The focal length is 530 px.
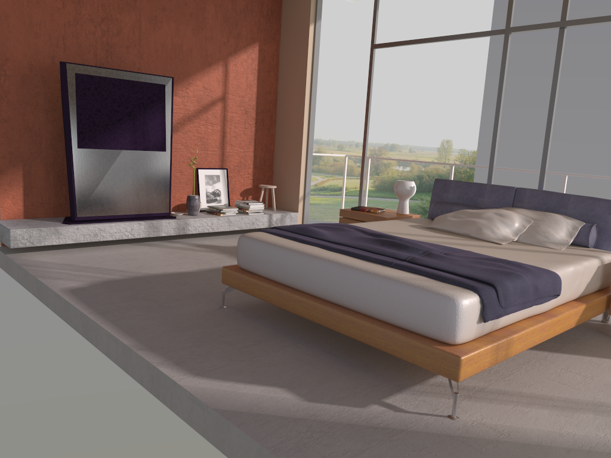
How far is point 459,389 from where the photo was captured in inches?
110

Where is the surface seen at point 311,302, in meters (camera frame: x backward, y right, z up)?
(-3.16, 0.03, -0.44)

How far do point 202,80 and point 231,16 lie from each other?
92 cm

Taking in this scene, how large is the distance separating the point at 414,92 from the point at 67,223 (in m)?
20.7

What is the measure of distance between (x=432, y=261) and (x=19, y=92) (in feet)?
14.6

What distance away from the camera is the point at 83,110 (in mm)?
5273

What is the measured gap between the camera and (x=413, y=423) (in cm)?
242

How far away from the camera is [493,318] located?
2694 millimetres

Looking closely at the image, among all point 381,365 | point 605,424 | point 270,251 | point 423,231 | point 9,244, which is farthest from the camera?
point 9,244

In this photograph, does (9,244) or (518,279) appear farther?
(9,244)

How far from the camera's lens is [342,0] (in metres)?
22.9

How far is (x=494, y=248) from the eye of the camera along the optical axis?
12.4 ft

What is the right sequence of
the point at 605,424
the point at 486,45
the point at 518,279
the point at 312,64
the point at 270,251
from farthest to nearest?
the point at 486,45 > the point at 312,64 > the point at 270,251 > the point at 518,279 > the point at 605,424

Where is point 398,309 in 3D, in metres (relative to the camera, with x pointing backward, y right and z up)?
(-2.72, 0.48, -0.42)

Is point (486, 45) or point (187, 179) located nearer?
point (187, 179)

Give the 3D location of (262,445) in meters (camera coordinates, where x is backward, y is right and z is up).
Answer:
(-2.17, -0.18, -0.89)

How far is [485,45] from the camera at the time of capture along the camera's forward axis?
2351 cm

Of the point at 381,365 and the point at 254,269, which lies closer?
the point at 381,365

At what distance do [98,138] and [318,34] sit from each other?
10.5 ft

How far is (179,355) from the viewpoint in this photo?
3001 millimetres

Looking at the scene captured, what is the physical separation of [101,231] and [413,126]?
66.7 ft

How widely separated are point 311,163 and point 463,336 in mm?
4930

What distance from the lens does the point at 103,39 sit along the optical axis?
5.70 m
